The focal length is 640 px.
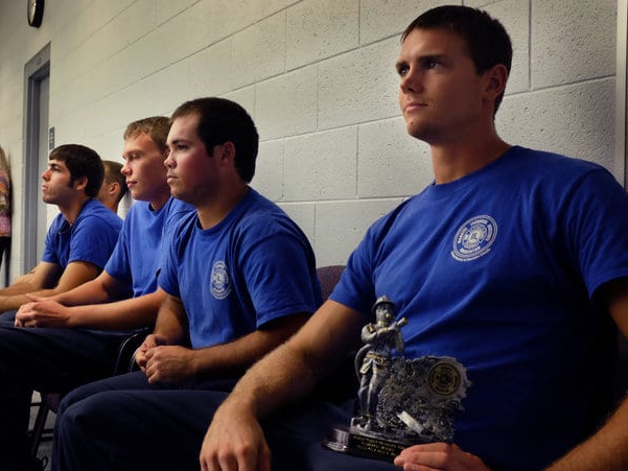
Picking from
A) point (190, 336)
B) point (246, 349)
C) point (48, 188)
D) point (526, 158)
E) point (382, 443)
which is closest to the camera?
point (382, 443)

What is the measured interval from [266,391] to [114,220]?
1913mm

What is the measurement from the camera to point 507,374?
1016 millimetres

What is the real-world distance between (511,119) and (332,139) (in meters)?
0.70

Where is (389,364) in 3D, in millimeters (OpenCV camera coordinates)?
(118, 203, 1004)

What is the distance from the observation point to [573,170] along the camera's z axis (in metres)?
1.04

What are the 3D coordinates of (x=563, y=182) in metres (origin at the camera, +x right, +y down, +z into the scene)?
(0.40, -0.09, 1.04)

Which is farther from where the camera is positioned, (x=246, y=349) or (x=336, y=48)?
(x=336, y=48)

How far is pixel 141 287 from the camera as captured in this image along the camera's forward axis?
7.82ft

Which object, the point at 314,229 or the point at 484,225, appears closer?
the point at 484,225

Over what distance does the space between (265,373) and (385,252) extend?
33 centimetres

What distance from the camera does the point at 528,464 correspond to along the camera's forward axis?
989 millimetres

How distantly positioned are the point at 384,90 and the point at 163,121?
1.05 metres

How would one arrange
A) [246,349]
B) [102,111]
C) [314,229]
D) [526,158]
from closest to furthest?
[526,158] < [246,349] < [314,229] < [102,111]

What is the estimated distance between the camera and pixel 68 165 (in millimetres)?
3079

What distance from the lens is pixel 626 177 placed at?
125 cm

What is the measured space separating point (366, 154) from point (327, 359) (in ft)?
2.81

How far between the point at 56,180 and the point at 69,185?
0.07m

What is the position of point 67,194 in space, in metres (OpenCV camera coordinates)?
(-1.17, -0.19, 3.05)

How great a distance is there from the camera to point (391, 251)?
1274mm

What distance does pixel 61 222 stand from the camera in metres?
3.16

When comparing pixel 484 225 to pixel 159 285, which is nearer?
pixel 484 225

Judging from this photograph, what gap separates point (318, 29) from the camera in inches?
85.0
